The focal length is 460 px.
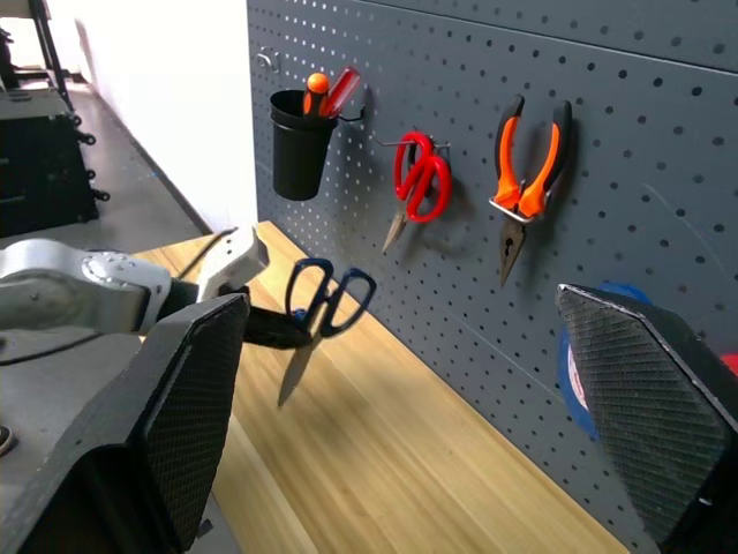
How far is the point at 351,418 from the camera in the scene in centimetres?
51.1

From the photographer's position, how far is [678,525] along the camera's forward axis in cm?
6.8

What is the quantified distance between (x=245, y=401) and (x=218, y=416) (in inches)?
18.29

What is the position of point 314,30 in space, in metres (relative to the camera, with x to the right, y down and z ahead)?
(-0.066, -0.316, 0.584)

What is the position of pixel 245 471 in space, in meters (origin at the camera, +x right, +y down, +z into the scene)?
(-0.120, 0.196, 0.448)

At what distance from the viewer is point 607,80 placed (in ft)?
1.057

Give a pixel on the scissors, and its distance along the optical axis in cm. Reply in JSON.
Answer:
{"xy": [301, 365], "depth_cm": 49.2}

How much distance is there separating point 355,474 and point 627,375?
1.381ft

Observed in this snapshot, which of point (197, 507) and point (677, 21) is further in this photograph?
point (677, 21)

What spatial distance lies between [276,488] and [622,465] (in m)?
0.414

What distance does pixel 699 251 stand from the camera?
0.309 metres

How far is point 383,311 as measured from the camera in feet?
2.152

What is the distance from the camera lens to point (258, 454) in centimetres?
46.6

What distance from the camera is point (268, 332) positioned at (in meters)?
0.430

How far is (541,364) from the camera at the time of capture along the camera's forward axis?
45.7cm

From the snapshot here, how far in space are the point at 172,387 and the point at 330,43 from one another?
0.582m

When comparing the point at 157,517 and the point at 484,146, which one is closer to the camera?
the point at 157,517

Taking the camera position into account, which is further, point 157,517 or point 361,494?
point 361,494
